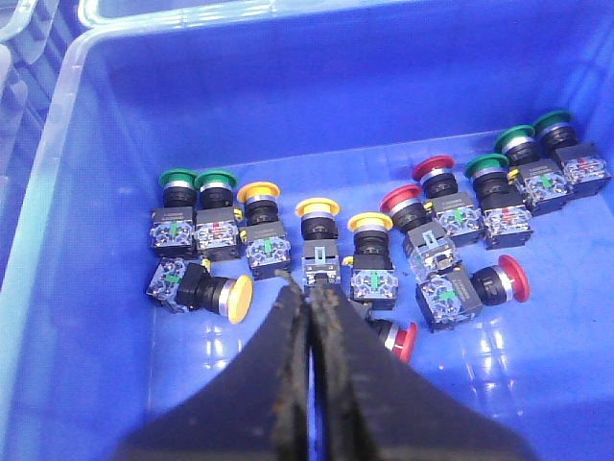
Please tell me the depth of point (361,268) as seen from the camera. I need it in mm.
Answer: Approx. 370 mm.
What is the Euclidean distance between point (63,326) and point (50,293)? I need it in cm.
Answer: Approx. 2.0 cm.
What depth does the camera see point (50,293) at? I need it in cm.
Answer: Approx. 24.6 cm.
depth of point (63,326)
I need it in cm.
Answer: Approx. 25.4 cm.
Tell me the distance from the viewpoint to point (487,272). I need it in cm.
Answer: Approx. 36.0 cm.
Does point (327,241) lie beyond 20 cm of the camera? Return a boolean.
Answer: True
